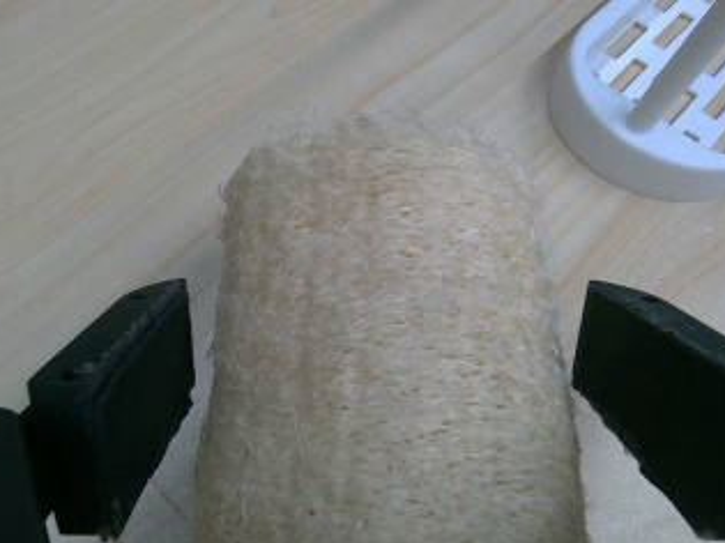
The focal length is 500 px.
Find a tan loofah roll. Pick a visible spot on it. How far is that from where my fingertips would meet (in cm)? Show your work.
Where the fingertips would meet: at (383, 309), depth ≈ 11.4 cm
Tan loofah roll: at (390, 442), depth ≈ 6.0 cm
Ahead = object depth - fingertip depth = 6.0 - 11.4 = -5.4 cm
Right of the fingertips ≈ -0.4 cm
Down from the fingertips ≈ 1.3 cm
Total distance = sqrt(ahead^2 + right^2 + down^2) = sqrt((-5.4)^2 + (-0.4)^2 + 1.3^2) = 5.6 cm
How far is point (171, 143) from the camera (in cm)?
15.2
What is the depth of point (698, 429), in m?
0.069
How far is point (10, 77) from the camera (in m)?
0.162
